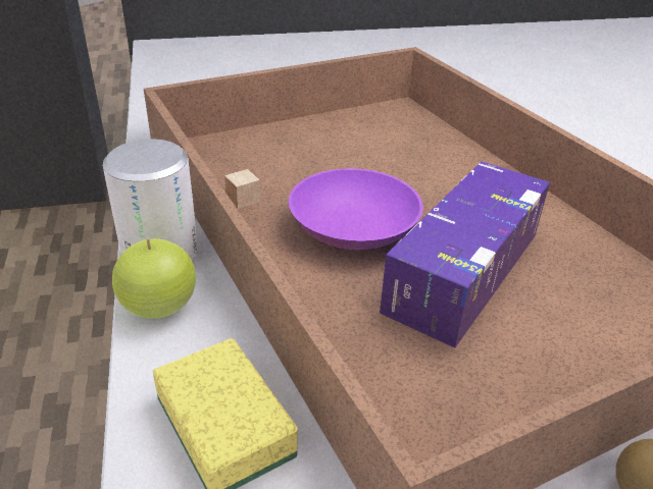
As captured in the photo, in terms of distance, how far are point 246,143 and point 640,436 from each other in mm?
555

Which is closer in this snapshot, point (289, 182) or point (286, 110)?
point (289, 182)

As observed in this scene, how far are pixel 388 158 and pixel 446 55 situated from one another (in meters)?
0.417

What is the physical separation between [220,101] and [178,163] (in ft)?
0.948

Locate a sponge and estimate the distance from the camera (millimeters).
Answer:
(225, 416), 421 millimeters

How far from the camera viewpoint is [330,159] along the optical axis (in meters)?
0.779

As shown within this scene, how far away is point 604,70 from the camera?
1.068 meters

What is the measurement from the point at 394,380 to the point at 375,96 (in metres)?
0.538

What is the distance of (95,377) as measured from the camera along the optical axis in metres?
1.313

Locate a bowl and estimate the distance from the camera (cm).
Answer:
[355, 208], 68.2 cm

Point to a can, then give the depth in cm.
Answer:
[151, 194], 53.3 cm

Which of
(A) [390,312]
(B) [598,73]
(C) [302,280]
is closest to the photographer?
(A) [390,312]

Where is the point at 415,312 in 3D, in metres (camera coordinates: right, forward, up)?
(0.075, 0.525, -0.057)

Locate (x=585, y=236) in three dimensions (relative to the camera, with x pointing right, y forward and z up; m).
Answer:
(0.272, 0.658, 0.008)

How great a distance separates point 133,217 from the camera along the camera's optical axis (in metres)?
0.547

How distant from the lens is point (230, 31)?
3.797ft

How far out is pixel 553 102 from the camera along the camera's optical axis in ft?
3.123

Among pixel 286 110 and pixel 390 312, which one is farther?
pixel 286 110

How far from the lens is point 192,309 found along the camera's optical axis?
55.3 cm

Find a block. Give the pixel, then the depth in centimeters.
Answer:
(243, 188), 67.1 centimeters

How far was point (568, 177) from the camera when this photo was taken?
0.699 meters
